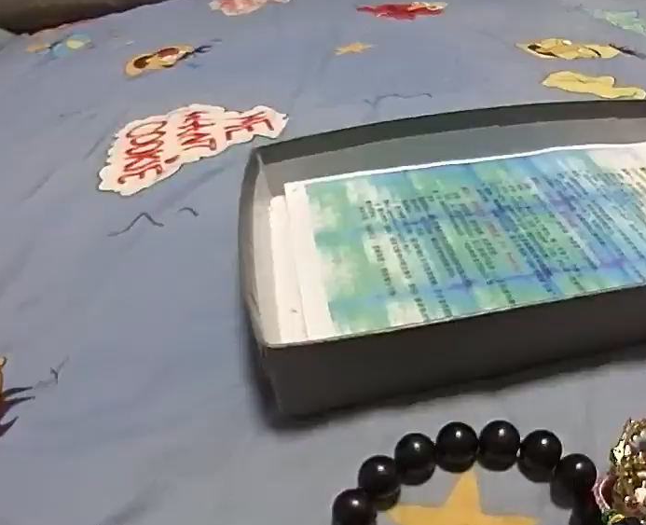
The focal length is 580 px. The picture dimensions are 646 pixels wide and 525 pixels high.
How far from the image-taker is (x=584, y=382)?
0.205 meters

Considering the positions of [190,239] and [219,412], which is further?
[190,239]

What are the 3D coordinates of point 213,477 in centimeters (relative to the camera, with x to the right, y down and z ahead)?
(-4.1, 7.7, 19.5)

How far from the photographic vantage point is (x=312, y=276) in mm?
285

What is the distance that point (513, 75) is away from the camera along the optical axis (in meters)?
0.509

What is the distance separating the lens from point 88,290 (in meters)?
0.306

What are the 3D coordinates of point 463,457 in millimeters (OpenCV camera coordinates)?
(48, 66, 185)

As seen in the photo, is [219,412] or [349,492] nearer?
[349,492]

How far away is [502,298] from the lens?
0.825 ft

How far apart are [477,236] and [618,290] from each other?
4.29 inches

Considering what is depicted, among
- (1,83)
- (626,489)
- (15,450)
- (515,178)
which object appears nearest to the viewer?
(626,489)

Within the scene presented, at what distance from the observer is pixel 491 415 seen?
20.0 cm

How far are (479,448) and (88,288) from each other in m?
0.229

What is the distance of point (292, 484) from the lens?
0.190 m

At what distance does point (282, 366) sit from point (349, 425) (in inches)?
1.36

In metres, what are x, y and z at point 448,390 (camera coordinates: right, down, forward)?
(0.048, 0.048, 0.211)

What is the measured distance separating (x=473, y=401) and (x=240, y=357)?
0.336 ft

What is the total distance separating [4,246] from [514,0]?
0.801 meters

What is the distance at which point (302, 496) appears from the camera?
0.185m

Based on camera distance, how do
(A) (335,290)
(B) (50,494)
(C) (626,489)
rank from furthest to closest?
(A) (335,290) → (B) (50,494) → (C) (626,489)

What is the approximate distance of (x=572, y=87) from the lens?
0.475m

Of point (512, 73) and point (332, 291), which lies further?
point (512, 73)

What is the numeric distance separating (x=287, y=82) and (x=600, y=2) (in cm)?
62.4
